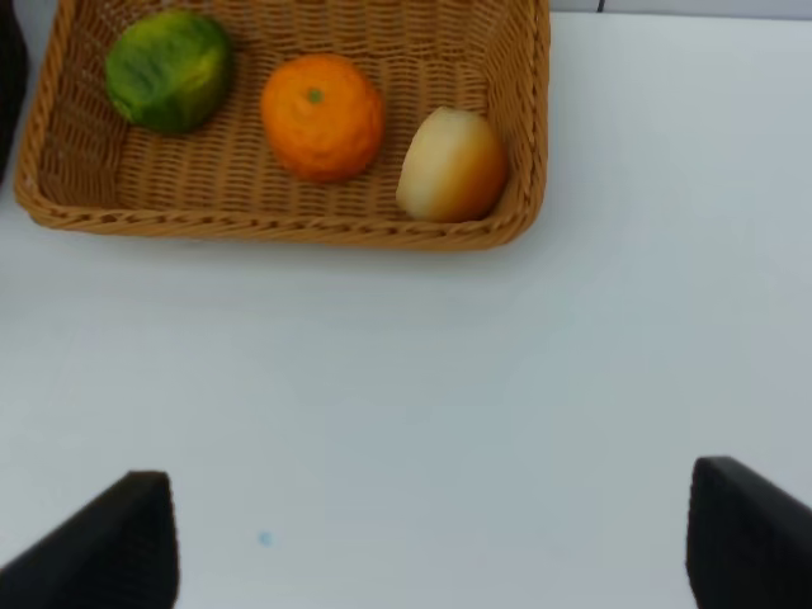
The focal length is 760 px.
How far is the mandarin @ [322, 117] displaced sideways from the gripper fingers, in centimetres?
5.0 left
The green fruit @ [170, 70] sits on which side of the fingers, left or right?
left
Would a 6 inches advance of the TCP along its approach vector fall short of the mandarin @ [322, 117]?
yep
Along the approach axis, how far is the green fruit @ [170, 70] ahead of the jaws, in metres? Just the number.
0.373
